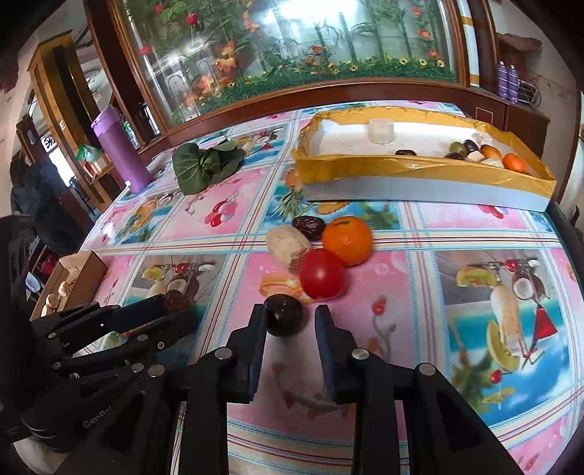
> Distance from camera to the spot at (351, 265) minus distance to the dark plum at (284, 319): what is it (millimetres)?
21 millimeters more distance.
> Distance from camera to the spot at (423, 145) minus distance to the spot at (346, 370): what is it (millimetres)?
168 millimeters more distance.
> Distance from camera to the spot at (280, 189) minus distance to the spot at (340, 309): what is it (millimetres)?
103 millimeters more distance.
> Distance from camera to the spot at (289, 206) minus distance to the spot at (282, 418): what is it (millimetres)?
115 millimeters more distance.
